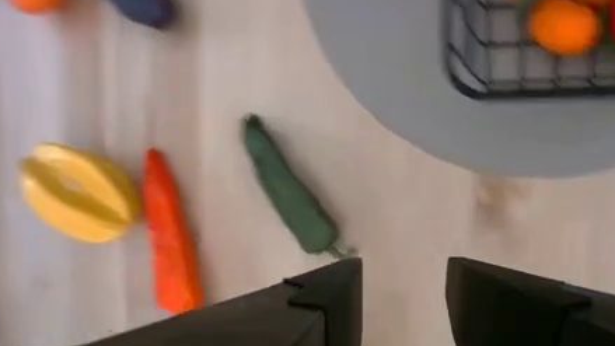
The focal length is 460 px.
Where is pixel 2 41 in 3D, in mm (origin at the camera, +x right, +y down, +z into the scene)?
(-276, -119, 459)

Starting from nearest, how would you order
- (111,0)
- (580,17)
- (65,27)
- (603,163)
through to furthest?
(580,17) < (603,163) < (111,0) < (65,27)

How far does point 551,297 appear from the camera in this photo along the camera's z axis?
0.063 m

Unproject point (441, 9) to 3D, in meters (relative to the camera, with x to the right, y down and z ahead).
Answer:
(0.105, -0.127, 0.352)

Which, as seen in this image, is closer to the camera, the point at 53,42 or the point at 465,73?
the point at 465,73

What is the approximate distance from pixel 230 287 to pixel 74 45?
0.844ft

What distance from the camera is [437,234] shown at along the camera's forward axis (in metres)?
0.358

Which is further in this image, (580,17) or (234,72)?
(234,72)

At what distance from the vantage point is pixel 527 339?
0.066 m

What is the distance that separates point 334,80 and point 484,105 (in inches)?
4.79

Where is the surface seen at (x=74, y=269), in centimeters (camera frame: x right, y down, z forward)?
(-21.7, 9.2, 44.9)

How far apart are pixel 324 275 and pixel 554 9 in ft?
0.979

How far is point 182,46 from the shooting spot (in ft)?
1.352

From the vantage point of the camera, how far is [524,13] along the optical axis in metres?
0.321

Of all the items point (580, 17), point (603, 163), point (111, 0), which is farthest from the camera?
point (111, 0)

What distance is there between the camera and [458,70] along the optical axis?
0.348m

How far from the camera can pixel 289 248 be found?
15.44 inches

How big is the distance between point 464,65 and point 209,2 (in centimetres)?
21.9

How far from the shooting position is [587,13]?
11.46 inches

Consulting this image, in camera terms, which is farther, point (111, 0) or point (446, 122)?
point (111, 0)

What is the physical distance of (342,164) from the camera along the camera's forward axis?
0.378m

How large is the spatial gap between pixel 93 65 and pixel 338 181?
0.802 ft

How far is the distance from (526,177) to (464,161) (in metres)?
0.049
